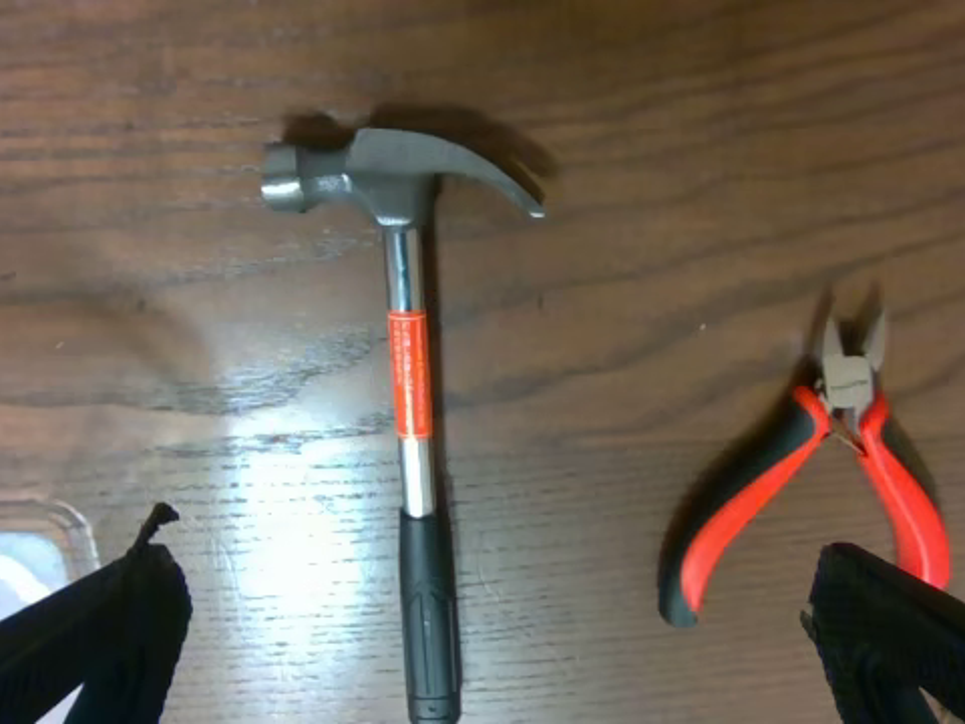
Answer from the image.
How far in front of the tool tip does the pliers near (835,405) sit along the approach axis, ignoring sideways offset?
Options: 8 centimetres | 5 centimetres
8 centimetres
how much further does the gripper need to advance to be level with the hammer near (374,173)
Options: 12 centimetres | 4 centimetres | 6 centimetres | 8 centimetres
8 centimetres
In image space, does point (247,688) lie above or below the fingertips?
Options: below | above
below
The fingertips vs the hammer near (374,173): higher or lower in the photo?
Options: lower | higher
lower
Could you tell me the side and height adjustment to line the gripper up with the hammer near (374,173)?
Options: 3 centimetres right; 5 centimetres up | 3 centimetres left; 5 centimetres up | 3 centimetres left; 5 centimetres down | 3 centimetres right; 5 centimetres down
3 centimetres left; 5 centimetres up
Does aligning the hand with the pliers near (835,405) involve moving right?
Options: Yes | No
Yes
